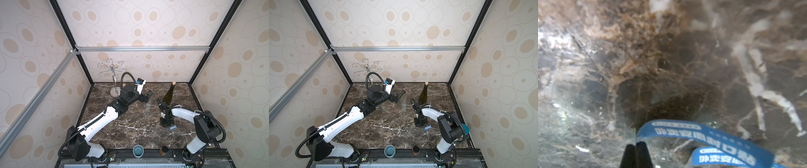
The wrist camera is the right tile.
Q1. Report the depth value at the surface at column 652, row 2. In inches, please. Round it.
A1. 2 inches

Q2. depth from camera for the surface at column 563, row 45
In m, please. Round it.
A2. 0.06 meters

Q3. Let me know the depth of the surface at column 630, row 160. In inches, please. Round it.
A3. 3 inches

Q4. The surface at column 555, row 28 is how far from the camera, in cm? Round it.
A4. 6 centimeters

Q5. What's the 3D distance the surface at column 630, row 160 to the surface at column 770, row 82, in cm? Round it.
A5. 8 centimeters

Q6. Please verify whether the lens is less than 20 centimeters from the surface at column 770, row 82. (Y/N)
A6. Y

